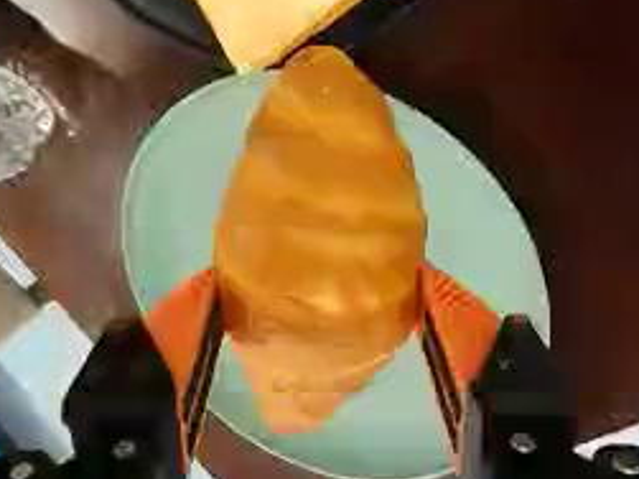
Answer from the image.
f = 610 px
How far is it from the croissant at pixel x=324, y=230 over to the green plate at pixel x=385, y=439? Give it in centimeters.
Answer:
25.9 cm.
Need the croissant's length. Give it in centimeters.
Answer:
10.2 cm.
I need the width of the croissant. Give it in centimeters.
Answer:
6.0 cm.
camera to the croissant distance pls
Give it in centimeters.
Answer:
16.4 cm.
